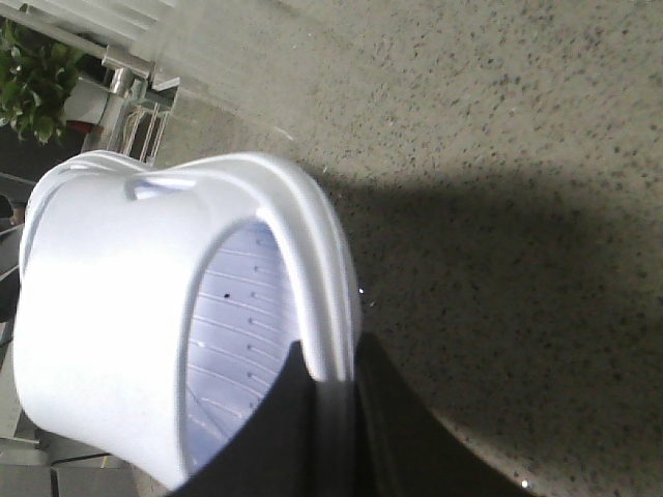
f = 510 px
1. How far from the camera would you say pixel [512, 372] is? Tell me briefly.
The depth of pixel [512, 372] is 19.3 cm.
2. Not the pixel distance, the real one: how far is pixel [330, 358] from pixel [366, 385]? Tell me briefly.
The segment joining pixel [330, 358] and pixel [366, 385] has a length of 0.9 cm.
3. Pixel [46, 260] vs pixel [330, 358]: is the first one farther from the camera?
Yes.
